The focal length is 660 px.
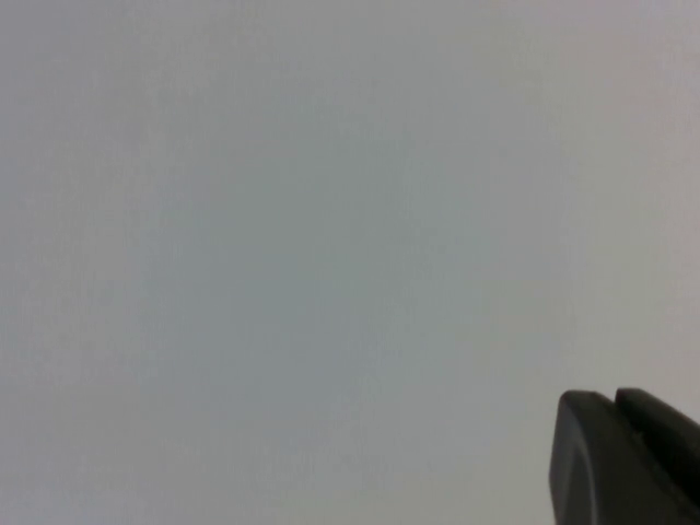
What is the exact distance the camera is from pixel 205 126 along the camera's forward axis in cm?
43.8

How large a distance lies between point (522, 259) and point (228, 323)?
0.203 m

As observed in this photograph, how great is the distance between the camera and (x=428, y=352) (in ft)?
1.477

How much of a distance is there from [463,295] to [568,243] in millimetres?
77

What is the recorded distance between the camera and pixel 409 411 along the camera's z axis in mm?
454

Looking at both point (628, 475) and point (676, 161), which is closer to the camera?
point (628, 475)

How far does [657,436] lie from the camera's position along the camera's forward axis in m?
0.093

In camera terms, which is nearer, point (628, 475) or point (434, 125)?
point (628, 475)

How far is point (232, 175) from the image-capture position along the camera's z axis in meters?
0.441

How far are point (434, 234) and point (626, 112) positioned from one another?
0.147 m

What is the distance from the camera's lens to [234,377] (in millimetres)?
455

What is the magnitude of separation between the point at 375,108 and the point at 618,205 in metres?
0.172

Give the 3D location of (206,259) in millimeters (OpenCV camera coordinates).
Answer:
(-95, -8, 448)

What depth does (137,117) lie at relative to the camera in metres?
0.439

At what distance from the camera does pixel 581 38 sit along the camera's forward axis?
43.2cm

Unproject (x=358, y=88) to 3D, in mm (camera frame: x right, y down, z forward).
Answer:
(8, -120, 434)

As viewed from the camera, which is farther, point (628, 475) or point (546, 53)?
point (546, 53)

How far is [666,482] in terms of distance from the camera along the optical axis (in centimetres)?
8.1

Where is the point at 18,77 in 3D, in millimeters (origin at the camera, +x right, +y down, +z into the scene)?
(-216, -128, 438)

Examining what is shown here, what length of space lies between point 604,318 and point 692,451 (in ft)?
1.242

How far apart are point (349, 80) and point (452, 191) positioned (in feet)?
0.327
